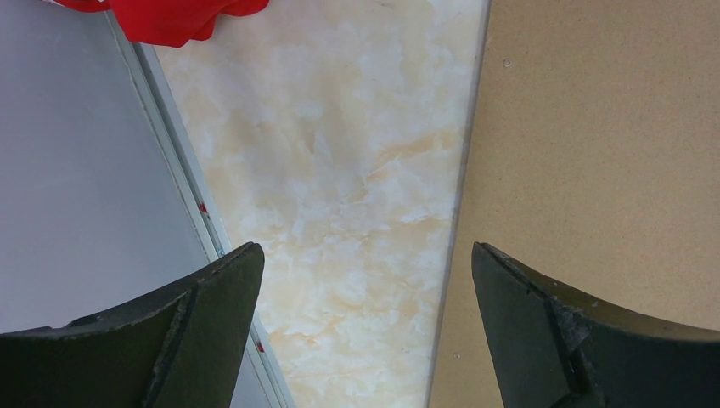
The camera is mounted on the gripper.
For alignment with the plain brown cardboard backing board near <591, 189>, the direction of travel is right.
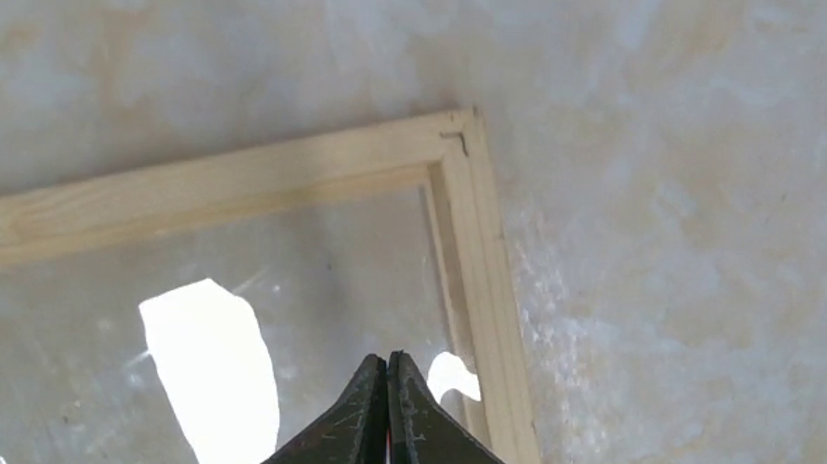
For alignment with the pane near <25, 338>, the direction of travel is left.
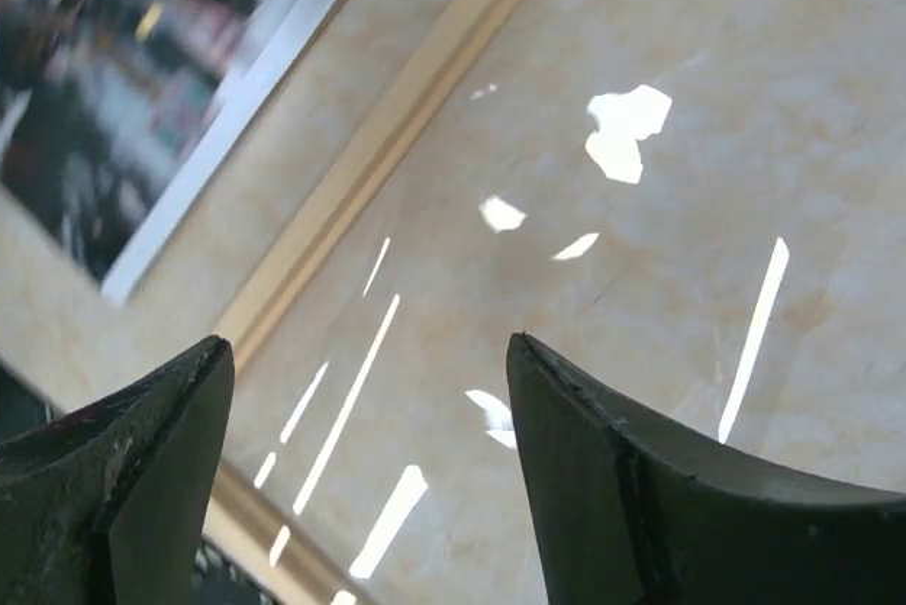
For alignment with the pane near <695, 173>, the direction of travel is right.
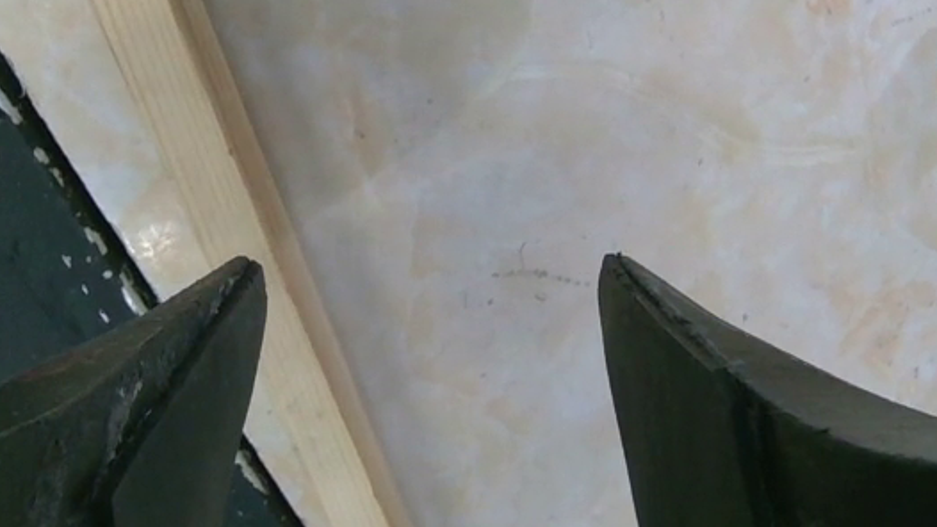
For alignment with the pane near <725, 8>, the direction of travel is right.
